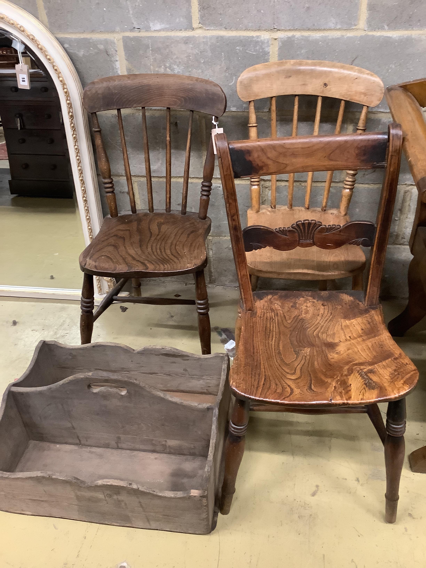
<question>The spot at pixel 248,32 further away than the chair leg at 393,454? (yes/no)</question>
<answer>Yes</answer>
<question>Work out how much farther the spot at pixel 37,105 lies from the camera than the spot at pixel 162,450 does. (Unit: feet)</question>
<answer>About 1.3 feet</answer>
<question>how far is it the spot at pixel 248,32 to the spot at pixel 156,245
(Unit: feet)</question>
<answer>About 2.5 feet</answer>
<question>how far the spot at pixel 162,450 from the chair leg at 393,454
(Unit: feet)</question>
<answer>About 2.1 feet</answer>
